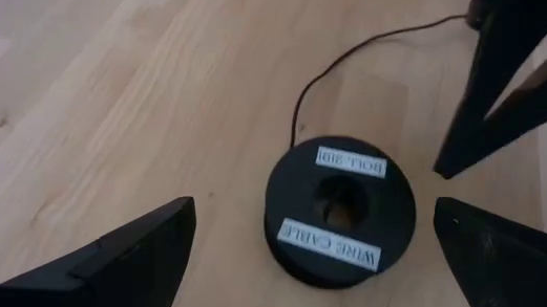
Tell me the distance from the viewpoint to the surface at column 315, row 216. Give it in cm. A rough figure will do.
Looks like 14 cm.
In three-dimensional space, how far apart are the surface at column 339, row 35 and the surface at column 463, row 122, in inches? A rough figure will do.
Around 5 in, point to point.
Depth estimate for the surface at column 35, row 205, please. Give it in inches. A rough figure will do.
It's roughly 7 in from the lens.
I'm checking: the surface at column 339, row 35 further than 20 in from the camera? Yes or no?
No
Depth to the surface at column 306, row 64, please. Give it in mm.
The surface at column 306, row 64 sits about 229 mm away.
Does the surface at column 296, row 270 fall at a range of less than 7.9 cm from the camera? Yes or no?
No
